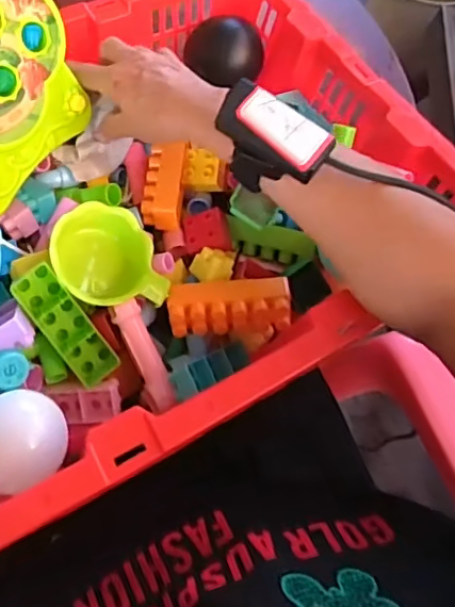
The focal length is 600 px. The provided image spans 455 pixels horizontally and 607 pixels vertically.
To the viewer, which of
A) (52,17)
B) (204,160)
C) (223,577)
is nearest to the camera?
(223,577)

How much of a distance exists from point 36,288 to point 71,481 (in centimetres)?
13.9

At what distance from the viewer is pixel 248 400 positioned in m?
0.361

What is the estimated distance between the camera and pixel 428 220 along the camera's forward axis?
14.20 inches

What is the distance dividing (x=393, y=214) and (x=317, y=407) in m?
0.251

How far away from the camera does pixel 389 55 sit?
2.269 feet

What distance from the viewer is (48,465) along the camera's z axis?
0.367 metres

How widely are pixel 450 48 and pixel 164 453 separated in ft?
3.179

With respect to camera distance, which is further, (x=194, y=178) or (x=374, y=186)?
(x=194, y=178)

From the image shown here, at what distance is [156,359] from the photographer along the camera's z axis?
17.04 inches

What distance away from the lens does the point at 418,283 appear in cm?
36.4

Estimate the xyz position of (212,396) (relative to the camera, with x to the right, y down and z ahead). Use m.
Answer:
(-0.010, 0.050, 0.356)

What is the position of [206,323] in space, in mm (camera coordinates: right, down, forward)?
(-16, 12, 441)

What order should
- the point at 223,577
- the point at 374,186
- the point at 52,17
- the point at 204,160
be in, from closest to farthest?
the point at 223,577
the point at 374,186
the point at 52,17
the point at 204,160

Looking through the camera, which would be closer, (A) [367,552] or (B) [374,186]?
(A) [367,552]

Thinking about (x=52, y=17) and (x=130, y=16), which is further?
(x=130, y=16)

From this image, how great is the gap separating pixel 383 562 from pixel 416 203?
0.613 feet

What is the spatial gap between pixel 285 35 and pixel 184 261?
0.716 feet

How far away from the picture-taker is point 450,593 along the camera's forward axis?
0.946ft

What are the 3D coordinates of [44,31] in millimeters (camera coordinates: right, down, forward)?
(-135, -201, 405)

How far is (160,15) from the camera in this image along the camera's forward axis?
50.7cm

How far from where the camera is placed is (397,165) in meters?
0.458

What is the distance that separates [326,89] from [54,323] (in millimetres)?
299
